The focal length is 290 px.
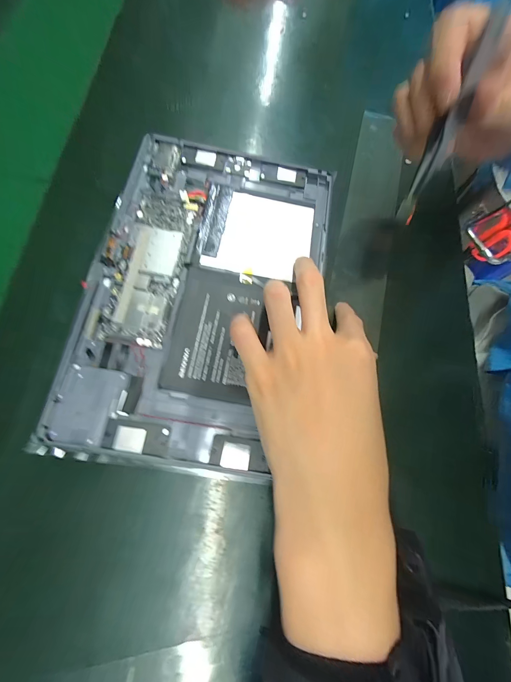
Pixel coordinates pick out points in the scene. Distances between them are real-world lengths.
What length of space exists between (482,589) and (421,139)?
307 millimetres

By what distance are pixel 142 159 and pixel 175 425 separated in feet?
0.73

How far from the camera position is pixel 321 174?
0.835 ft

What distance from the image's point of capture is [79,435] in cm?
17.7

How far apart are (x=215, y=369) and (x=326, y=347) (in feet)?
0.26

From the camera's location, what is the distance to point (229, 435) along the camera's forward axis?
188 mm

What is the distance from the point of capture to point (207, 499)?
0.20 meters

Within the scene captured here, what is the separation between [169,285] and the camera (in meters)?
0.21

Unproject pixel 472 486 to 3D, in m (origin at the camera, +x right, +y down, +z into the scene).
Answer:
(0.187, 0.125, 0.249)

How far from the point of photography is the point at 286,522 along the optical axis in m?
0.13

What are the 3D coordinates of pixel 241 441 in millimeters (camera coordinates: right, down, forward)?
(-9, 65, 188)

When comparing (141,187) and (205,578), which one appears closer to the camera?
(205,578)

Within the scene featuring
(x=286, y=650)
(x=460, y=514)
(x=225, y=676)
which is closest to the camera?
(x=286, y=650)

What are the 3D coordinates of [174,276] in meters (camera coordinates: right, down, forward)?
(-0.061, -0.048, 0.217)

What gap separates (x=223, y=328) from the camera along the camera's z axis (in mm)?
207

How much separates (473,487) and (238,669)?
0.730ft

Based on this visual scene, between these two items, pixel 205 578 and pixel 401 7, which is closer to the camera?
pixel 205 578

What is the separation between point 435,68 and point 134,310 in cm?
23.4

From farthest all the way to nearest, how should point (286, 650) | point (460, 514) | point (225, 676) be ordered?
point (460, 514) → point (225, 676) → point (286, 650)

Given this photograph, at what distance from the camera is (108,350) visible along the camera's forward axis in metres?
0.20

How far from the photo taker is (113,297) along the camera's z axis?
0.682ft

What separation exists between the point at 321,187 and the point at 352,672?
303 mm

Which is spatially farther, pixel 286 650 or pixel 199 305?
pixel 199 305
